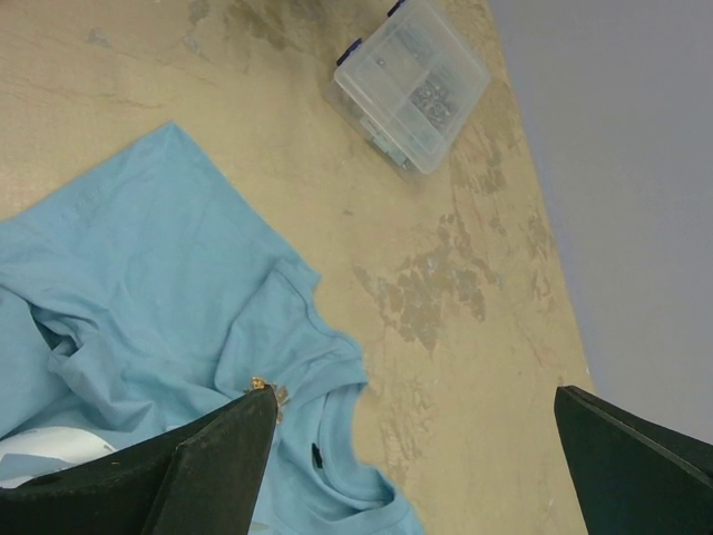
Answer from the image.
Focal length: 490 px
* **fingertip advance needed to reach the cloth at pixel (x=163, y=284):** 7 inches
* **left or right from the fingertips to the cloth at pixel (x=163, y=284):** Left
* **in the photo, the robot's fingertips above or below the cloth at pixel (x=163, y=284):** Below
